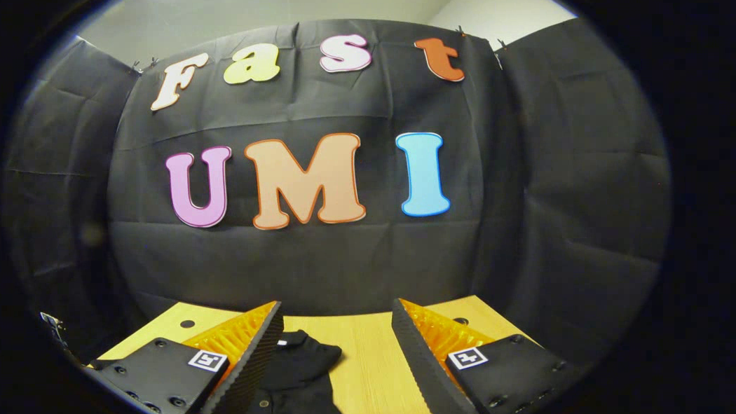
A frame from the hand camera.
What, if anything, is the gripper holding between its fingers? The gripper isn't holding anything.
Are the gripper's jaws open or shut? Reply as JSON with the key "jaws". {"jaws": "open"}
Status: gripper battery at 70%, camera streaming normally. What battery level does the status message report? The gripper battery is at 70%.
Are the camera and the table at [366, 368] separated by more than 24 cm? Yes
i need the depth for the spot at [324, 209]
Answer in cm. 64.4
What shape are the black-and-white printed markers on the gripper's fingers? Square
